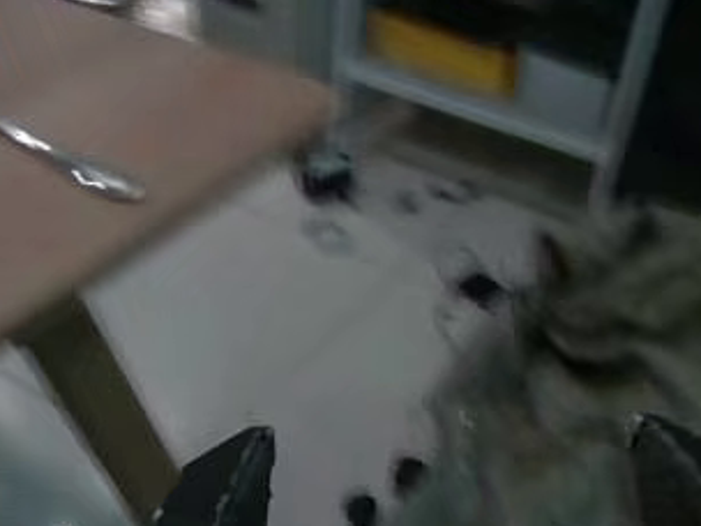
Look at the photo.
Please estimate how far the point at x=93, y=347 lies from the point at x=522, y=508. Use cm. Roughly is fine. I'd say 36 cm.
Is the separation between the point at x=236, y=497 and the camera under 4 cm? Nope
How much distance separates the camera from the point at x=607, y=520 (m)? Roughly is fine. I'd say 0.72 m.
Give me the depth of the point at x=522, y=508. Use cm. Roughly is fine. 73 cm from the camera.
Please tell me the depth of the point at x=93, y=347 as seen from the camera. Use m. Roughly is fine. It's roughly 0.57 m from the lens.
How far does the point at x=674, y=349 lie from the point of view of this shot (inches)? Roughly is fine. Close to 31 in.
